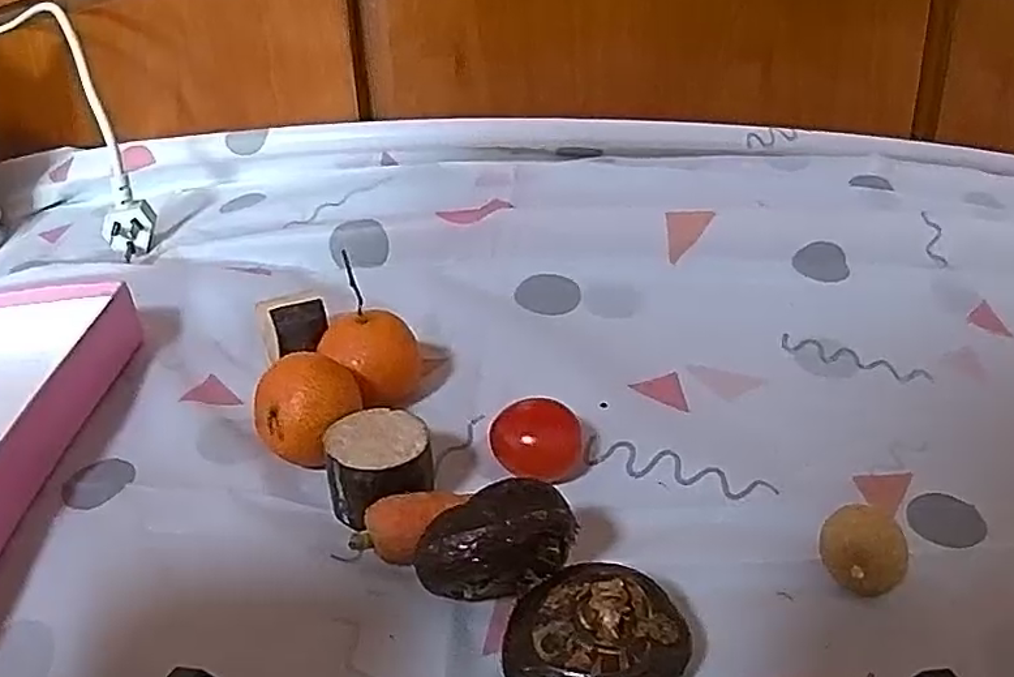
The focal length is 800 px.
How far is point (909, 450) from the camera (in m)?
0.286
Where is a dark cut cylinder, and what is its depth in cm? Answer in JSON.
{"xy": [379, 461], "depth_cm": 24.1}
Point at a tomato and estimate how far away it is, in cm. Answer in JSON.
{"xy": [536, 435], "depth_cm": 26.4}
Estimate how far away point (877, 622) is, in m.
0.222
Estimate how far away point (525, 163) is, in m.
0.480
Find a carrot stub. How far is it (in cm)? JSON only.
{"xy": [412, 523], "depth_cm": 23.0}
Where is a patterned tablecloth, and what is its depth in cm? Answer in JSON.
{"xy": [838, 334], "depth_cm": 34.9}
